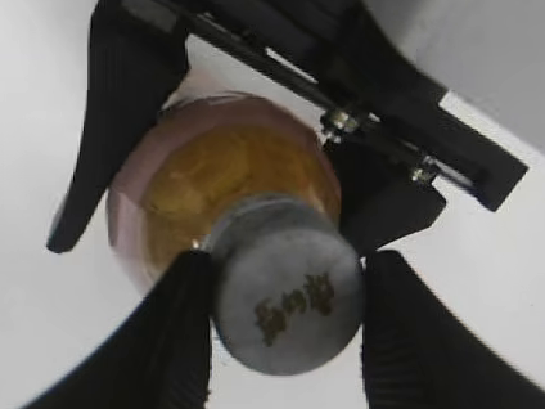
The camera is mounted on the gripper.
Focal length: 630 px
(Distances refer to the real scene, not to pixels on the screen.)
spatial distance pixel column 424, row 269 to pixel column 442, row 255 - 1.4 cm.
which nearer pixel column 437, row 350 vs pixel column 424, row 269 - Pixel column 437, row 350.
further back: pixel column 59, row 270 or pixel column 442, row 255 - Pixel column 442, row 255.
